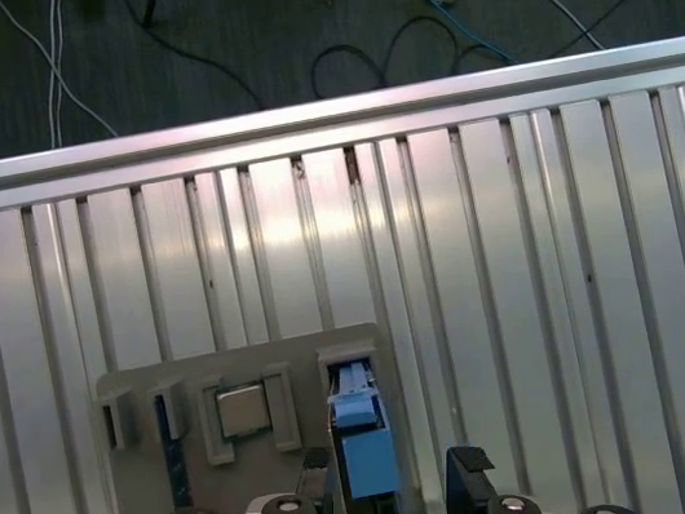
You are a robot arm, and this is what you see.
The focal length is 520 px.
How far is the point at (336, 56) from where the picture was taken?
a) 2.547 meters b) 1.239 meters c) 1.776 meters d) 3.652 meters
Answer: b
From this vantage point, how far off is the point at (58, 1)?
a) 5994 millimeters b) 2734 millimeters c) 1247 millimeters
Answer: c
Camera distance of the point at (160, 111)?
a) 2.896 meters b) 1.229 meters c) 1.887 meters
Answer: b
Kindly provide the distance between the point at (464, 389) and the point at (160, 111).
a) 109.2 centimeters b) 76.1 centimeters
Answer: a
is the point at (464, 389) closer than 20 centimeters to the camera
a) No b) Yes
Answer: a
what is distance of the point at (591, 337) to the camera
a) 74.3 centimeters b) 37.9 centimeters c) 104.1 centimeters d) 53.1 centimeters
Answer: b
